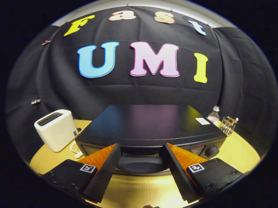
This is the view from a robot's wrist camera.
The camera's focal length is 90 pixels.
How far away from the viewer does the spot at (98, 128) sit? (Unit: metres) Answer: 0.179 metres.
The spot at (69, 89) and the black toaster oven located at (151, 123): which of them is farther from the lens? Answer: The spot at (69, 89).
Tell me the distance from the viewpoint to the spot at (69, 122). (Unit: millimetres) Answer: 337 millimetres.
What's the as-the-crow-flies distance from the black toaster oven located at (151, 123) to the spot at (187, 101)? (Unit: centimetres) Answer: 64.2 centimetres.
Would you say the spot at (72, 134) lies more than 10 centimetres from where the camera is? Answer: Yep.
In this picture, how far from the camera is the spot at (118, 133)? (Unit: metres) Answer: 0.168 metres.
